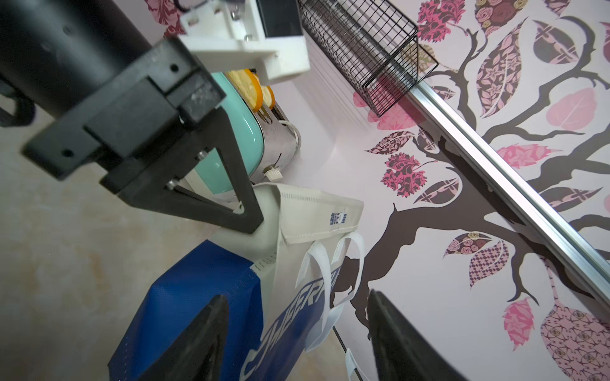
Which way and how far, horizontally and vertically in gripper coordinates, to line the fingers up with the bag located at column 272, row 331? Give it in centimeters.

Left: 1.9 cm / down: 7.2 cm.

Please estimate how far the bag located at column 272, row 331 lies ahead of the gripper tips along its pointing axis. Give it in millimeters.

Roughly 32 mm.

